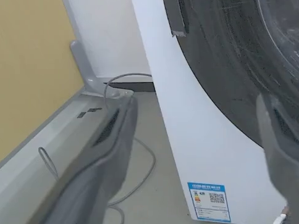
[request] how far is the blue sticker near (209, 202) from the surface at (214, 62) in real life
[inches] Roughly is fine.
[reply] I get 13 inches.
[request] Estimate the true distance between the surface at (84, 32) and the surface at (232, 179). [inches] Roughly is fine.
[reply] Looks like 32 inches.
[request] Looking at this photo, what's the depth of the surface at (42, 184)? [inches] Roughly is fine.
[reply] Its depth is about 36 inches.
[request] I need to know if the surface at (232, 179) is closer than 10 inches to the camera. (Y/N)
[reply] N
[request] Quick one: the blue sticker near (209, 202) or the surface at (241, 125), which is farther out from the camera?
[reply] The blue sticker near (209, 202) is further.
